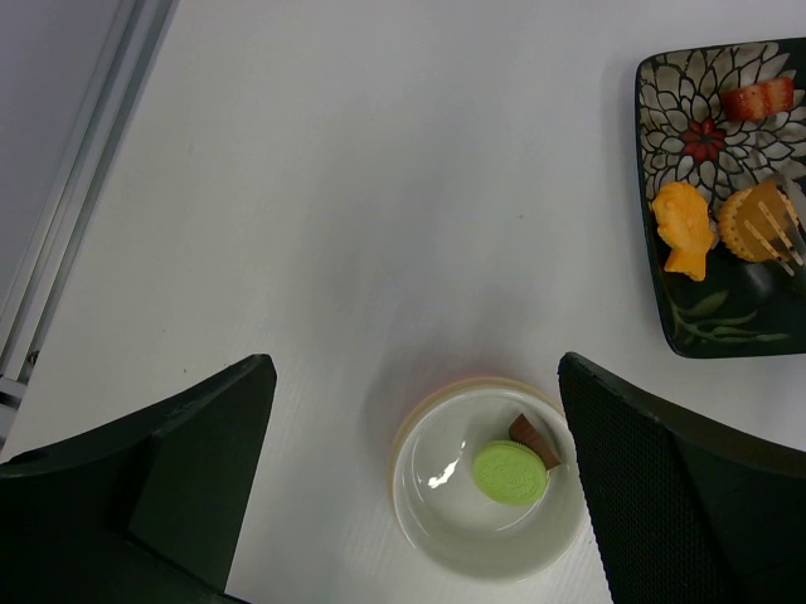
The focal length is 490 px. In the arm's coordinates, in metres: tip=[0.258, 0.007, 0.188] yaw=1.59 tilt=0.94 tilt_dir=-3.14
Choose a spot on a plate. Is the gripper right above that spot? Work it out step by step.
Plate: at (746, 311)
Where the gripper would land: (410, 351)
Gap right in the image ≈ 0.214 m
Gap up in the image ≈ 0.025 m
Image right, in the arm's axes = (cos(yaw), sin(yaw)) = (cos(1.59), sin(1.59)) = (-0.019, 1.000)
Image up, in the arm's axes = (-sin(yaw), cos(yaw)) = (-1.000, -0.019)
Move = gap right × image right + gap up × image up = 0.214 × (-0.019, 1.000) + 0.025 × (-1.000, -0.019) = (-0.029, 0.214) m
Target = tip + move = (0.258, 0.007) + (-0.029, 0.214) = (0.229, 0.221) m
Distance to move = √((-0.029)² + 0.214²) = 0.216 m
Lined up (within 0.02 m)? 0.216 ≥ 0.02, so no
